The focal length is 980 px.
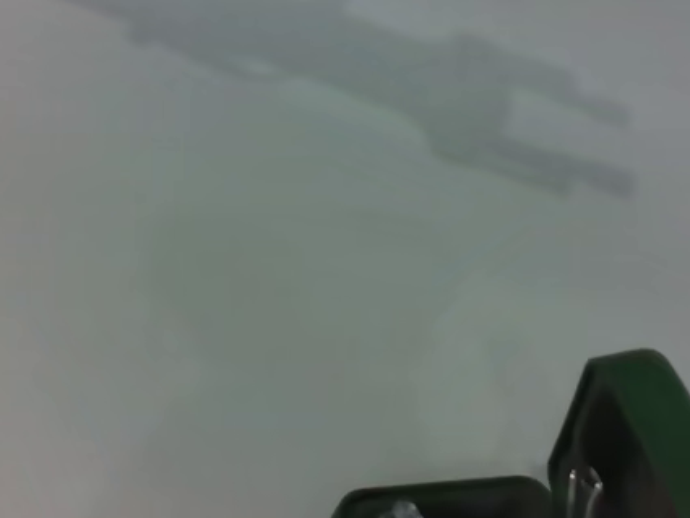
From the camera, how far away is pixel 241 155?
0.352 metres

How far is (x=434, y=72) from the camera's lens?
1.393 ft

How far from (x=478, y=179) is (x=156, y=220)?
13.0cm

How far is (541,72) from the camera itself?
1.472 feet

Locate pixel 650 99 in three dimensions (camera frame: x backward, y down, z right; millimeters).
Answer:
(-458, -73, 140)

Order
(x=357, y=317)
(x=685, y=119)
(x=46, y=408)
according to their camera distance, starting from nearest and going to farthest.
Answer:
(x=46, y=408)
(x=357, y=317)
(x=685, y=119)

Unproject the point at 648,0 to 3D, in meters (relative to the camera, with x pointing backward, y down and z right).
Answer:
(-0.529, -0.136, 0.160)

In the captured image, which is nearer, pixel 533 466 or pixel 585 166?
pixel 533 466

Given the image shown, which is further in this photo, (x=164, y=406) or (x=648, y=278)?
(x=648, y=278)

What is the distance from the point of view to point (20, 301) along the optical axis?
0.927 ft

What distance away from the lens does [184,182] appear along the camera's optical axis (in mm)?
335

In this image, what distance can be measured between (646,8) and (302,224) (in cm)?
27.8

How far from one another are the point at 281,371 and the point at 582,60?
25.1 cm

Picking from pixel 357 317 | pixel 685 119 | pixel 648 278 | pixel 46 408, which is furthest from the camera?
pixel 685 119

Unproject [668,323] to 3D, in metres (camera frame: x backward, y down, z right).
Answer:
(-0.356, 0.023, 0.116)

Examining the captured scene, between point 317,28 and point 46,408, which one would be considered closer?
point 46,408

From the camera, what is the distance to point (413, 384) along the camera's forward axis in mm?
303

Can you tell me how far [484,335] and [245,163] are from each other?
10.4 centimetres

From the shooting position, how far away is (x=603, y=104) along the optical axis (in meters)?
0.445

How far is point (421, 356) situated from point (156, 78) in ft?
0.486

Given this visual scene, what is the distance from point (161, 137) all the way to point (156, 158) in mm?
11

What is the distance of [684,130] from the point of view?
0.448m

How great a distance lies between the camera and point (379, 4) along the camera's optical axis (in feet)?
1.477
